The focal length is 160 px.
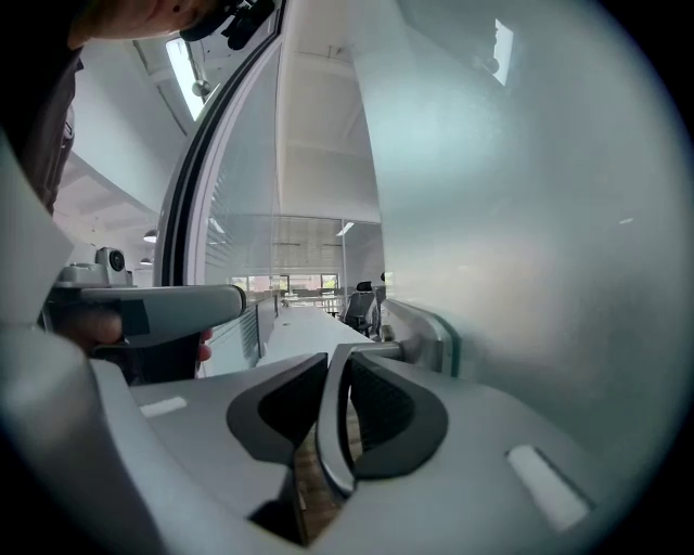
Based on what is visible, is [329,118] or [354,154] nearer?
[329,118]

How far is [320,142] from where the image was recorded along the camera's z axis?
8.754ft

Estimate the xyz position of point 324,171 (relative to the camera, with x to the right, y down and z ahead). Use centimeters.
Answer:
(-43.3, -212.9, 317.4)

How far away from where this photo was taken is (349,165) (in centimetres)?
332.5

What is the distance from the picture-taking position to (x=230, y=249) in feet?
1.75

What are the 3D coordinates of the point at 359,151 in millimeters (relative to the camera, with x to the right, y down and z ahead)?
(298, -2504, 2962)

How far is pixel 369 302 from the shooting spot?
8.671 ft

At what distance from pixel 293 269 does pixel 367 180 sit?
8.422ft

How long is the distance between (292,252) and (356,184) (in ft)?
6.64

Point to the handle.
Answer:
(328,423)

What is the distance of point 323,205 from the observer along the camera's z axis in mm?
3203

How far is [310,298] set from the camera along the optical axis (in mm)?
3230

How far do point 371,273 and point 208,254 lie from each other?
10.539ft

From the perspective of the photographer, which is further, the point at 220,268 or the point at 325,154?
the point at 325,154

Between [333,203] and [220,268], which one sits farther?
[333,203]

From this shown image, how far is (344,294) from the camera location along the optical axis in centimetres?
331.7

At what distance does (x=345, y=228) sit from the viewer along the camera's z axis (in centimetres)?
334.9

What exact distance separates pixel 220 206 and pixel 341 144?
3291 mm
